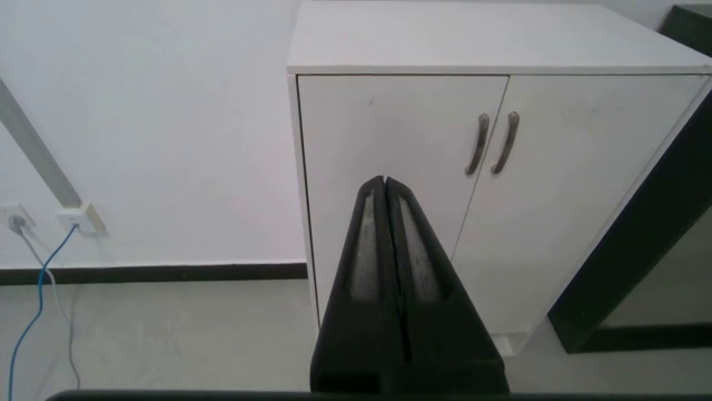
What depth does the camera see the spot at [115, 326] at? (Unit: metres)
Approximately 1.057 m.
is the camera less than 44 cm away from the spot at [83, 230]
No.
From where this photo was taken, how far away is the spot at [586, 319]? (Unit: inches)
The spot at [586, 319] sits about 35.6 in away.
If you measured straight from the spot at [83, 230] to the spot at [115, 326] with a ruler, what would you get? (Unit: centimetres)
Approximately 30.2 cm.
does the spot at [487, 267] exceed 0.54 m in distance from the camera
Yes.
